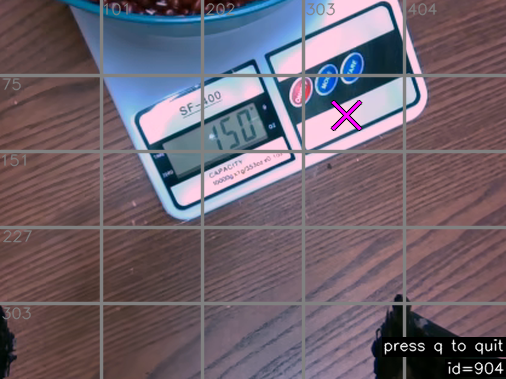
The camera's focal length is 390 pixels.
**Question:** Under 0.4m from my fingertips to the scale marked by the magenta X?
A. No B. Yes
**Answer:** B.

